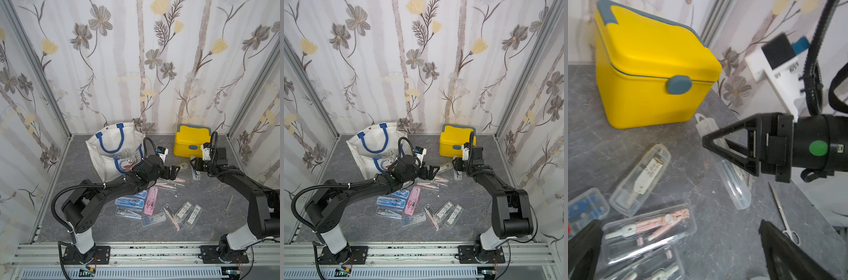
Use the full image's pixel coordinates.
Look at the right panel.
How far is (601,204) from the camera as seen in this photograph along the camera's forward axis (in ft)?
0.64

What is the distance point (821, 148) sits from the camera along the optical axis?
17.2cm

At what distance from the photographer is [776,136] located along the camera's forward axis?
16.7 cm

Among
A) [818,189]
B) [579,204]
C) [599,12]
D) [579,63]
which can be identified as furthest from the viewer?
[818,189]

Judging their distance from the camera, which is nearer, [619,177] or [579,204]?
[579,204]

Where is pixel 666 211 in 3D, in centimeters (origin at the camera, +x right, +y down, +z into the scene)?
(-6.9, 10.9, 24.8)

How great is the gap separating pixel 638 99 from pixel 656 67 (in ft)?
0.20

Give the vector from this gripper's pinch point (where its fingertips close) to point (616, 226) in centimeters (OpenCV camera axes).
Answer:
(-11.0, 6.3, 10.4)

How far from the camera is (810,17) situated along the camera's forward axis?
44.4 centimetres

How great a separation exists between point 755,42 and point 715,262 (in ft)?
1.83

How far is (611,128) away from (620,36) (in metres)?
0.15

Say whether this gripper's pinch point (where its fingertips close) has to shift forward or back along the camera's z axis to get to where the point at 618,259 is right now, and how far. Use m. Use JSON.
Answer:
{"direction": "forward", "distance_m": 0.088}

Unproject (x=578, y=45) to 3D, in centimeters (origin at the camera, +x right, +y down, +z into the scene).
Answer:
(-30.1, -20.5, 31.4)

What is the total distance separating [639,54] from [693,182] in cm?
22.6

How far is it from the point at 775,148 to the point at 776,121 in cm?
2.6

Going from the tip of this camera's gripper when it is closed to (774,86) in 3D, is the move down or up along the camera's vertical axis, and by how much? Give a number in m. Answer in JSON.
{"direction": "up", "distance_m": 0.105}

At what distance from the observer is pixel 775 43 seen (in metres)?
0.18

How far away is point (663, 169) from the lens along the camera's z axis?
27.9 centimetres

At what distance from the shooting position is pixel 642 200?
23.3cm

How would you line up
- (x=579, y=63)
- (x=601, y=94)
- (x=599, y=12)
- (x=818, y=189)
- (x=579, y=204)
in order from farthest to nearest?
(x=818, y=189), (x=579, y=63), (x=601, y=94), (x=599, y=12), (x=579, y=204)

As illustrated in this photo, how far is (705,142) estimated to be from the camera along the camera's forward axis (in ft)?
0.69

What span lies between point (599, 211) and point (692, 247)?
0.15 metres

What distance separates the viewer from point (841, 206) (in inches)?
20.90

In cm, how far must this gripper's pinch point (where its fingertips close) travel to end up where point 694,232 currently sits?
17.3

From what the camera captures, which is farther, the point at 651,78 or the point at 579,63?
the point at 579,63

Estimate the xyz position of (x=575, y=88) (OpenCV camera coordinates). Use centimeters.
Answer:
(-26.3, -9.6, 26.8)

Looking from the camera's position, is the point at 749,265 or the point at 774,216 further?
the point at 774,216
